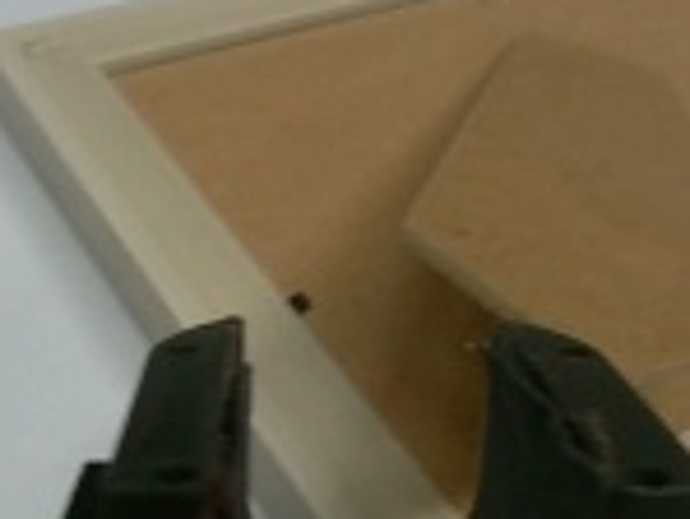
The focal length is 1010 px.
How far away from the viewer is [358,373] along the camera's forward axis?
0.205 m

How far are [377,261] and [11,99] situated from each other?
0.103 m

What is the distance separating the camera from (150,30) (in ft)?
0.903

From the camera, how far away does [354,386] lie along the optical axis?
0.201 metres

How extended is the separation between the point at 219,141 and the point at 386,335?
7.1 cm

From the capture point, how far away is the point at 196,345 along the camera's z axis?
0.106 meters

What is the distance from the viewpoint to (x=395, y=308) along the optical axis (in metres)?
0.220

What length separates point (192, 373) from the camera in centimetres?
9.6

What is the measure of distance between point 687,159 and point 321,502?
14.3 cm

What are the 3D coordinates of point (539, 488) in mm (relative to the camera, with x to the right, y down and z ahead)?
(17, 20, 88)

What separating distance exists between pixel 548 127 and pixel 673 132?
40 millimetres

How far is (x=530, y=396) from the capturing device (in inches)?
3.64

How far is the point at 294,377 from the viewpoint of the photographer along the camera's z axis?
0.652ft

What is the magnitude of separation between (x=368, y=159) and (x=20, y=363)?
0.099 m

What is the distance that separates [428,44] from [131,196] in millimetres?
109

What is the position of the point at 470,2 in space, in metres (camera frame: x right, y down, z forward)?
(0.037, -0.076, 0.317)

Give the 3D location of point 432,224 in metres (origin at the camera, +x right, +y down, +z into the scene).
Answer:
(0.018, -0.007, 0.212)

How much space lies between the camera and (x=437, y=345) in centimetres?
21.4
